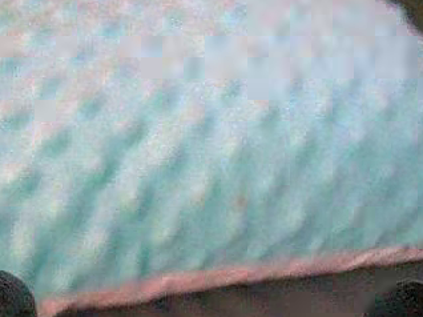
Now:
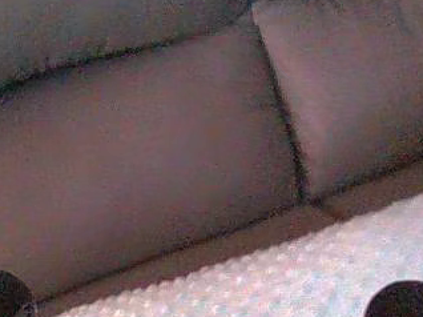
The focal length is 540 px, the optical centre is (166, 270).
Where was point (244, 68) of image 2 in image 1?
out of view
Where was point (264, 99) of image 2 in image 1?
out of view
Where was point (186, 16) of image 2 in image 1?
out of view
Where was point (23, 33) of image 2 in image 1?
out of view
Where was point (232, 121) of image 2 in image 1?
out of view
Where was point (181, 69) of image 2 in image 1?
out of view
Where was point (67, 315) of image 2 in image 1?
out of view
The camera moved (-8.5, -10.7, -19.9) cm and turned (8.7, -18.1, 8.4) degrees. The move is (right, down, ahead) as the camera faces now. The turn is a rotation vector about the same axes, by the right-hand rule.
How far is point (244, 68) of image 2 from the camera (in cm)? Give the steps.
Match in image 1: out of view, so can't triangulate
Depth by eye ≈ 69.1 cm
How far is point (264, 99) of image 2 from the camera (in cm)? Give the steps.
Match in image 1: out of view, so can't triangulate
Depth by eye ≈ 70.3 cm
